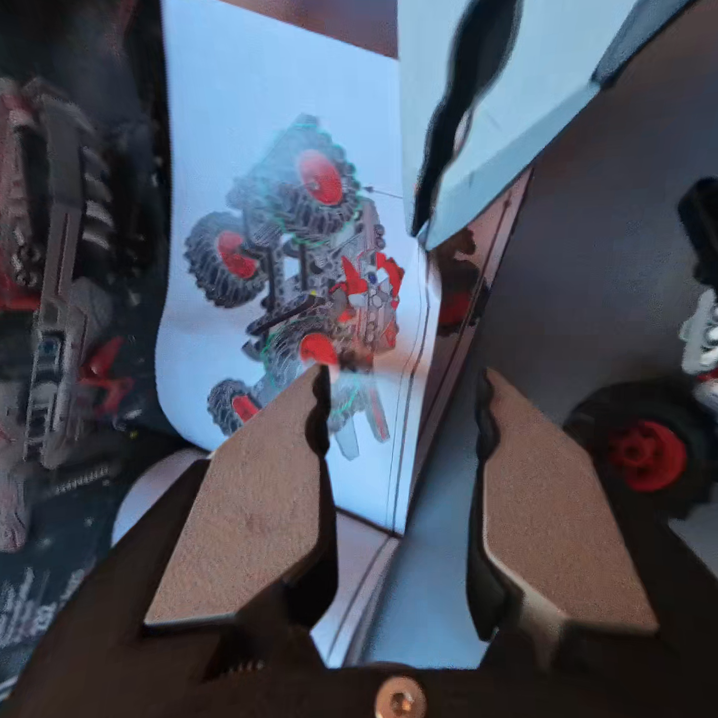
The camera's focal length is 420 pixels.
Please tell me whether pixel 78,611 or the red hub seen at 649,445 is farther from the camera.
The red hub seen at 649,445 is further away.

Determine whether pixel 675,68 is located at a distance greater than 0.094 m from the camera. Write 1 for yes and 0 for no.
1

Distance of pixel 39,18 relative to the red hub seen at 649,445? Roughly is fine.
I get 0.24 m.

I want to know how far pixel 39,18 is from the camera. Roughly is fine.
Maybe 0.15 m.

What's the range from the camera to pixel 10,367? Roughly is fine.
It's 0.16 m away.

